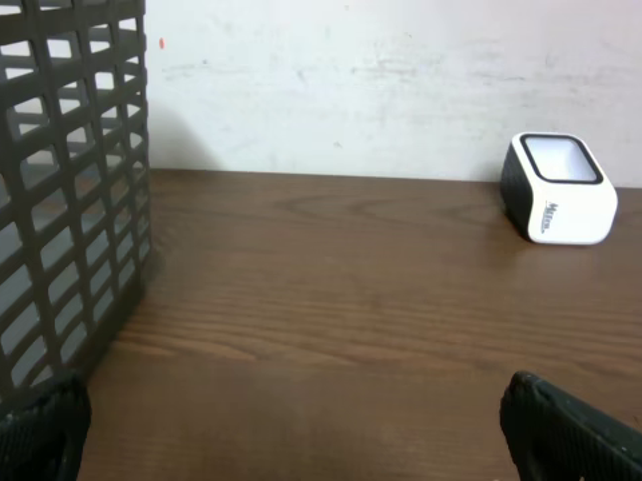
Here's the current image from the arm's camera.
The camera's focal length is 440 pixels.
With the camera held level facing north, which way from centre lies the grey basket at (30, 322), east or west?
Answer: west
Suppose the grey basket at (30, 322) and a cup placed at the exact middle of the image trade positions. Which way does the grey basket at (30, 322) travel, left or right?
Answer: right
